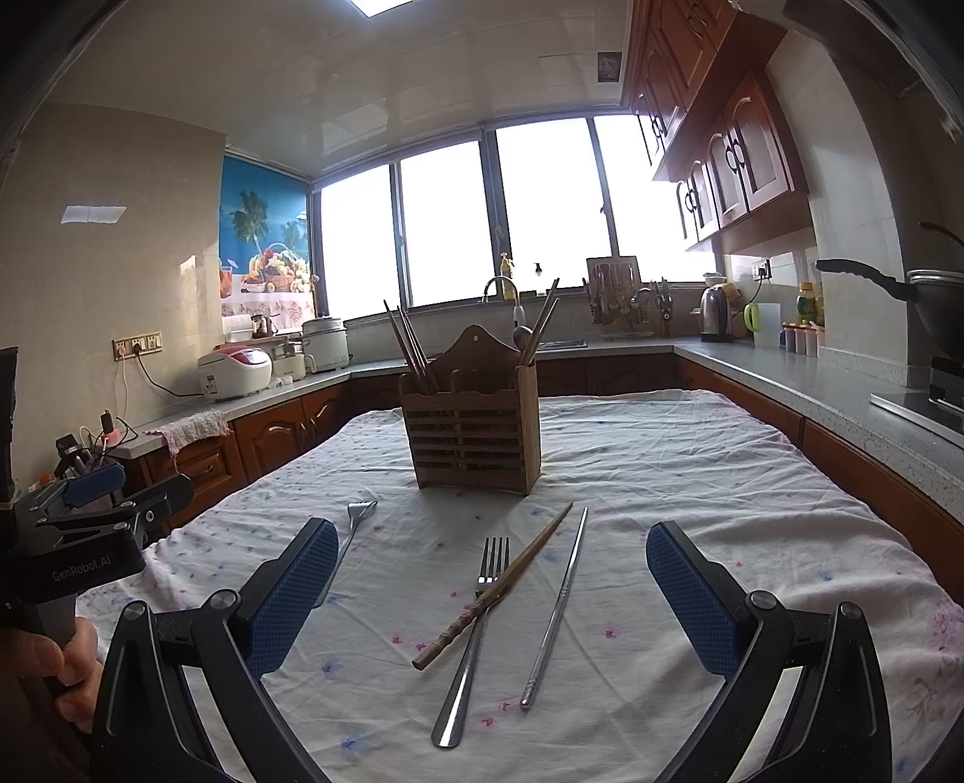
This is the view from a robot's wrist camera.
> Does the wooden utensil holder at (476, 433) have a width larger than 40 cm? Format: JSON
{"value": false}
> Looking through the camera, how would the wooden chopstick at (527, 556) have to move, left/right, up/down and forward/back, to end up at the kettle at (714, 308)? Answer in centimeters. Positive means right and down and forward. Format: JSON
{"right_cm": 87.6, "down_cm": -53.4, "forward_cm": 97.4}
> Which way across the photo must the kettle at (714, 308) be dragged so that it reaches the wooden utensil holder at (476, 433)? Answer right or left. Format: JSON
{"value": "left"}
